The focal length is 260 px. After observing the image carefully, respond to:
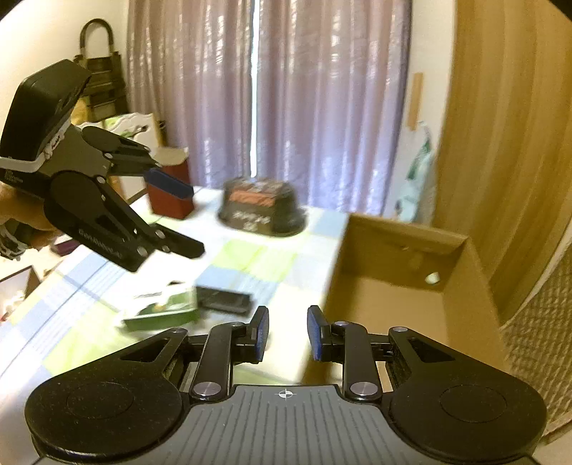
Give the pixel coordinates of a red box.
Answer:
[170, 200]

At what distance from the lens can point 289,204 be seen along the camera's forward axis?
55.9cm

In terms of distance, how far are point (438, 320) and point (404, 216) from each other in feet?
0.63

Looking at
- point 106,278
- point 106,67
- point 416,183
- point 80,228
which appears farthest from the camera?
point 106,67

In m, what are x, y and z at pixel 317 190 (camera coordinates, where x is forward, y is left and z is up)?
(1.593, -0.201, 0.347)

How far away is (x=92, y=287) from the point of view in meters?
0.42

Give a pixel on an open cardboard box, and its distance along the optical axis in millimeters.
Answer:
(400,247), 412 millimeters

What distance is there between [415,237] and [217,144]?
4.886 feet

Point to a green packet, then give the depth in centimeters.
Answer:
(164, 311), 33.5 centimeters

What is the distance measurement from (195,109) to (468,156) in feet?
5.03

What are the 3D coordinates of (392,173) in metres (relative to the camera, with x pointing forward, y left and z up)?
(1.313, -0.578, 0.398)

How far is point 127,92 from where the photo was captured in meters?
1.56

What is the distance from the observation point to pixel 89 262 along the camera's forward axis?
0.48 meters

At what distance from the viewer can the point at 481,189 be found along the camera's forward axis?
0.51m

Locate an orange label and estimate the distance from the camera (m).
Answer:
(251, 196), 0.548 m

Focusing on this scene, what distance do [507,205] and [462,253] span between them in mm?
328

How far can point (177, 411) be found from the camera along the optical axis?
0.04 metres

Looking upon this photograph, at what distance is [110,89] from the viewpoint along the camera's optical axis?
1431 millimetres

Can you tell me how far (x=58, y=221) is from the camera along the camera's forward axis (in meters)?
0.12

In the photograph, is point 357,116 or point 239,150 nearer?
point 357,116

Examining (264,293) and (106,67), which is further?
(106,67)
